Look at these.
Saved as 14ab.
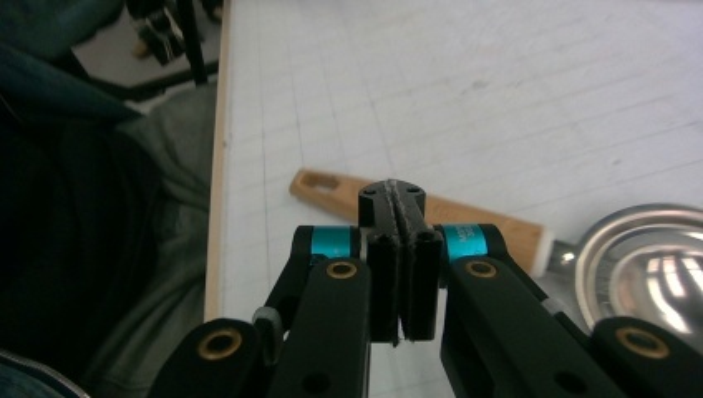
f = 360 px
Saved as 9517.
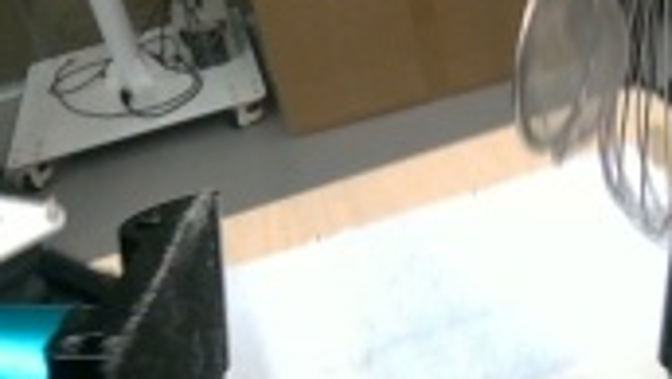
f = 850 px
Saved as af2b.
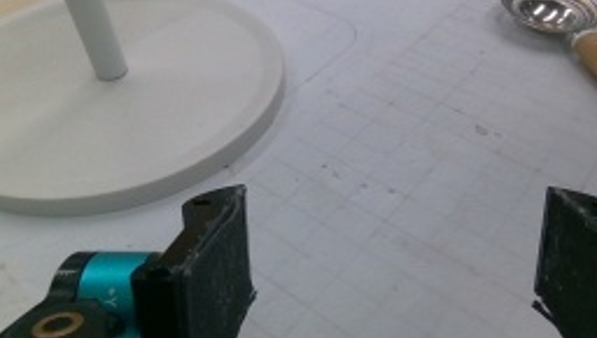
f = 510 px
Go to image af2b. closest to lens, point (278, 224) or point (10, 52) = point (278, 224)
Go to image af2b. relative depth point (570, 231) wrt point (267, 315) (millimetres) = -121
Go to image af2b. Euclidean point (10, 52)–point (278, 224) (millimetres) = 223
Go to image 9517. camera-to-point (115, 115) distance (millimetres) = 2209
